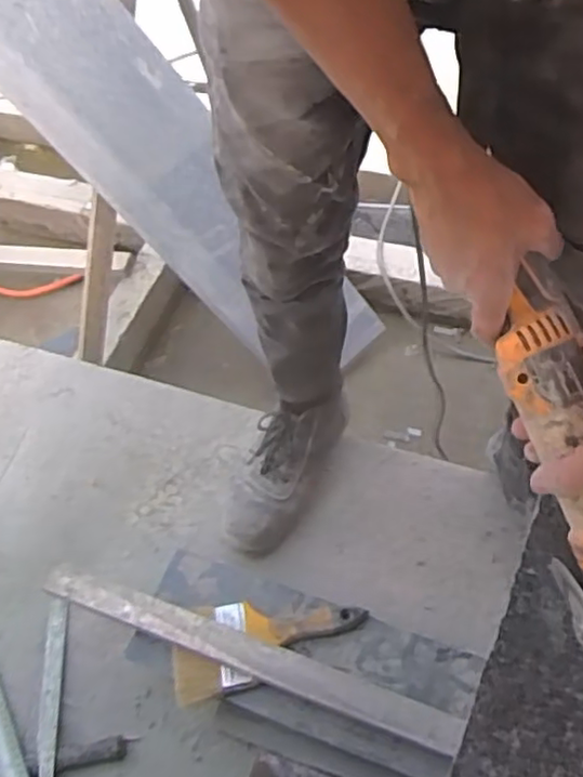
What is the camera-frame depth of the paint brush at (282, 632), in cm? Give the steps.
Opposite edges: (173, 676), (367, 611)
Physical size parallel to the image plane ≈ 25.0 cm
Size in pixels = √((367 - 173)² + (676 - 611)²) = 205 px
Focal length ≈ 690 px
Depth = focal length · physical size / size in pixels = 690 · 25.0 / 205 = 84.1 cm
